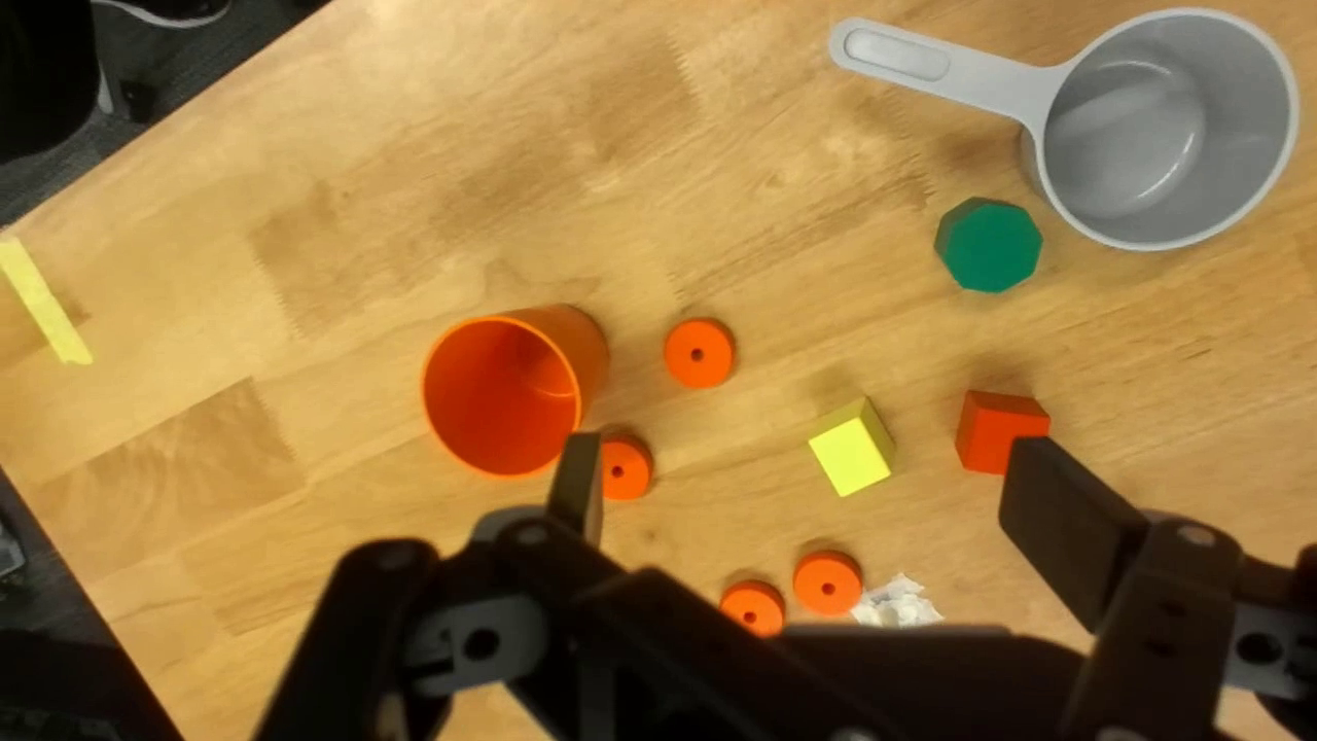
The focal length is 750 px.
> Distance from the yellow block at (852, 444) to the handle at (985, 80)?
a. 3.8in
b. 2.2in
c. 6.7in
c
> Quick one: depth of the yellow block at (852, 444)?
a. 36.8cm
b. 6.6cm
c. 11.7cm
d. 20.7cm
a
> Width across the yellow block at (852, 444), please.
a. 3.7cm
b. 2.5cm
a
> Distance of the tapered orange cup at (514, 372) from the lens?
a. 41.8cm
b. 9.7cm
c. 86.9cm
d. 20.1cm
a
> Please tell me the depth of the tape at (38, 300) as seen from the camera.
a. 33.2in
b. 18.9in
b
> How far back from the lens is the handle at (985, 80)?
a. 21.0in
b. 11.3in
b
